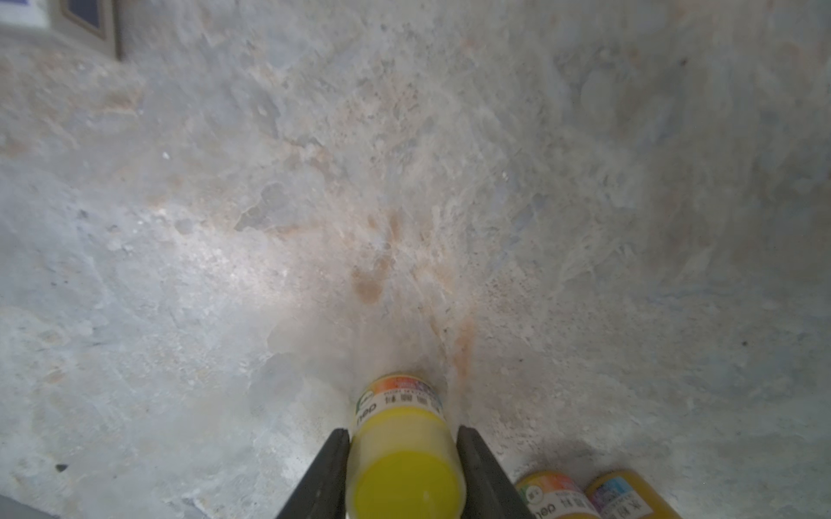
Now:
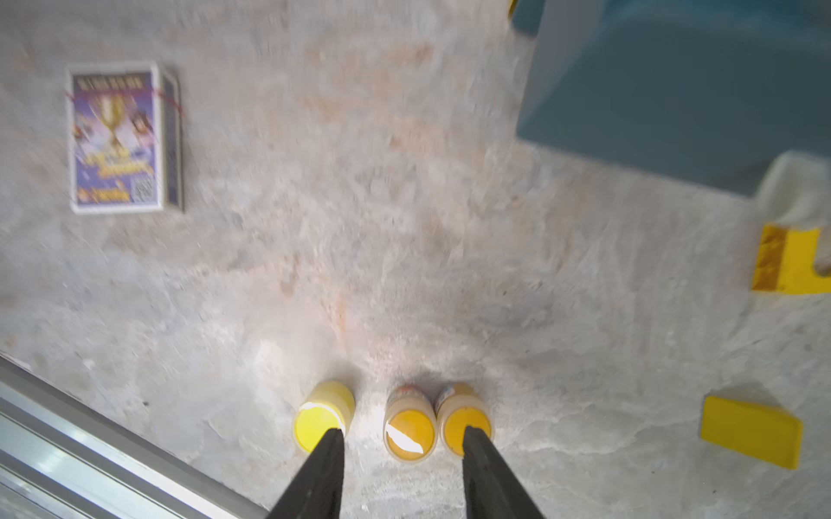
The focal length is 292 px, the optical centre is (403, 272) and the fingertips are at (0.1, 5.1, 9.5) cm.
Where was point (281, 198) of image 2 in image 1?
[378, 72]
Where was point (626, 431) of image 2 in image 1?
out of view
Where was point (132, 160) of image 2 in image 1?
out of view
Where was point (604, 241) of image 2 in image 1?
out of view
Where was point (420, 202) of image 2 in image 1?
[668, 146]
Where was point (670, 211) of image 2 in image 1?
out of view
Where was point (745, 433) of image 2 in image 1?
out of view
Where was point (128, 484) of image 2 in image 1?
out of view
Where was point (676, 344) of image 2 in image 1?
out of view
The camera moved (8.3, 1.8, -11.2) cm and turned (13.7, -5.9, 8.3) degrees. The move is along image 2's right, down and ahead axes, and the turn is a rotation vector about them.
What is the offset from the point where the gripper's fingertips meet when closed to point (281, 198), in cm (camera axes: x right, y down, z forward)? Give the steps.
Same point in image 1: (378, 72)
Lens distortion: small
Without the rotation = (378, 72) rotated by (-13.7, 5.9, -8.3) degrees = (389, 165)
Parallax in x = 389 - 281 = 108 px
Pixels from centre = 389 - 403 = -14 px
Depth = (focal length · move right - pixels from centre · move ahead) / parallax = (292 · 8.3 - (-14) · (-11.2)) / 108 = (2423.6 - 156.8) / 108 = 2266.8 / 108 = 21.0 cm
Right of the camera ≈ -8.8 cm
Down from the camera ≈ -5.0 cm
Offset = (right, down, depth) - fingertips = (-8.8, -5.0, 21.0) - (0.1, 5.1, 9.5) = (-8.9, -10.1, 11.5) cm
Between the fingers? no
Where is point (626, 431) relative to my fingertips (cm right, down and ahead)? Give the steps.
Same point in image 1: out of view, so can't triangulate
Depth by eye ≈ 20.9 cm
Right of the camera ≈ 16.0 cm
Down from the camera ≈ 10.6 cm
Offset = (right, down, depth) - fingertips = (16.0, 10.6, 20.9) - (0.1, 5.1, 9.5) = (15.9, 5.5, 11.4) cm
Between the fingers? no
